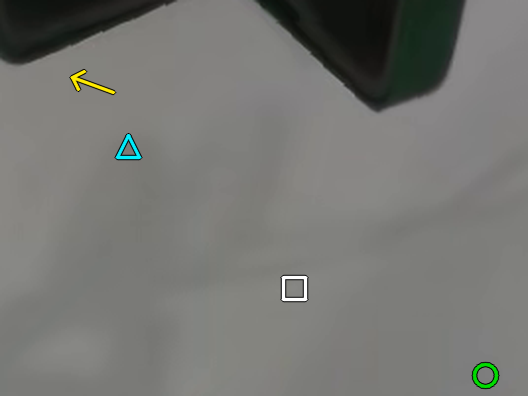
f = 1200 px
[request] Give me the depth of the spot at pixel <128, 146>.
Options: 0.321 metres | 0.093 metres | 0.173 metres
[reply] 0.321 metres
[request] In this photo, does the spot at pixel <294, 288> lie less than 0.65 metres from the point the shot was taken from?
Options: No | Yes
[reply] Yes
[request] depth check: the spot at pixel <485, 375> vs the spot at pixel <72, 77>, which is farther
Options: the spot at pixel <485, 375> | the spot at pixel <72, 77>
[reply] the spot at pixel <485, 375>
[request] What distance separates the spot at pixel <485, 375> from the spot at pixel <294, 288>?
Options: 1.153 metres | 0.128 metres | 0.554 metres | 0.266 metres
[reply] 0.128 metres
